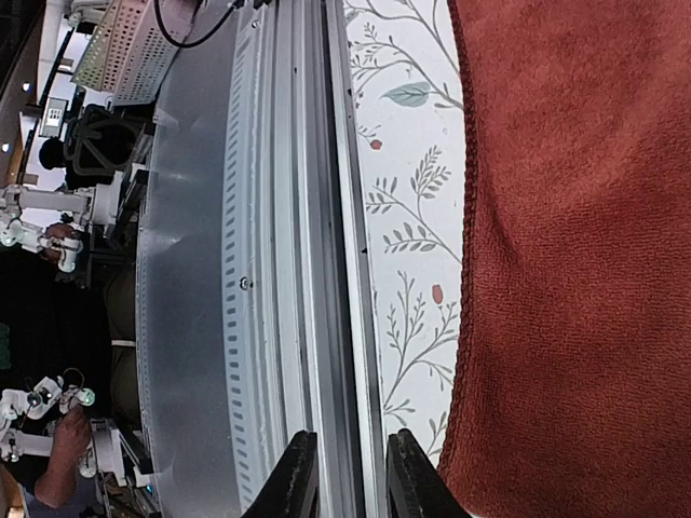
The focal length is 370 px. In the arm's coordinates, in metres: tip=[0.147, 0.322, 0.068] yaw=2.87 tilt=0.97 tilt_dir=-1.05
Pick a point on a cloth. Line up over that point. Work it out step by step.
Cloth: pixel (569, 421)
Going straight down, the gripper lands at: (442, 410)
Error right in the image ≈ 0.046 m
Error up in the image ≈ -0.003 m
Image right, in the arm's axes = (cos(yaw), sin(yaw)) = (cos(2.87), sin(2.87)) = (-0.963, 0.268)
Image up, in the arm's axes = (-sin(yaw), cos(yaw)) = (-0.268, -0.963)
Move = error right · image right + error up · image up = 0.046 · (-0.963, 0.268) + (-0.003) · (-0.268, -0.963) = (-0.043, 0.015) m
Target = tip + move = (0.147, 0.322) + (-0.043, 0.015) = (0.104, 0.337) m
Length of the move = √((-0.043)² + 0.015²) = 0.046 m
Already lined up (within 0.02 m)? 0.046 ≥ 0.02, so no
